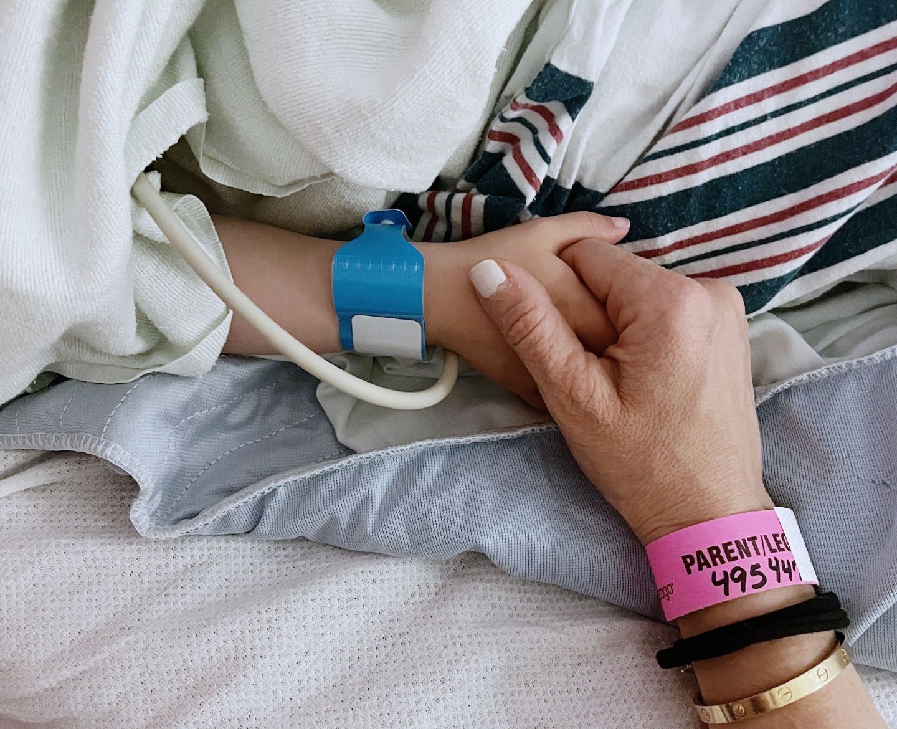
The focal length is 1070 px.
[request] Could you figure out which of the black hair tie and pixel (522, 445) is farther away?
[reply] The more distant is pixel (522, 445).
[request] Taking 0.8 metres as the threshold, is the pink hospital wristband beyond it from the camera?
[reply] nope
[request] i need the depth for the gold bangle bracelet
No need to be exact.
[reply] 0.36 metres from the camera.
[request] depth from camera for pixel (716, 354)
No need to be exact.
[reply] I'd say 0.39 metres.
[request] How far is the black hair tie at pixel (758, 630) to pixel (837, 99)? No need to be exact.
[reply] Approximately 0.19 metres.
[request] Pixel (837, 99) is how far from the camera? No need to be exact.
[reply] It's about 0.39 metres away.
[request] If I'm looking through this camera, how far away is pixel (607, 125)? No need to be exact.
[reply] Its depth is about 0.40 metres.
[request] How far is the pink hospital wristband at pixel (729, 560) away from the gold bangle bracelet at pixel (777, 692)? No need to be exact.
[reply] Around 0.05 metres, point to point.
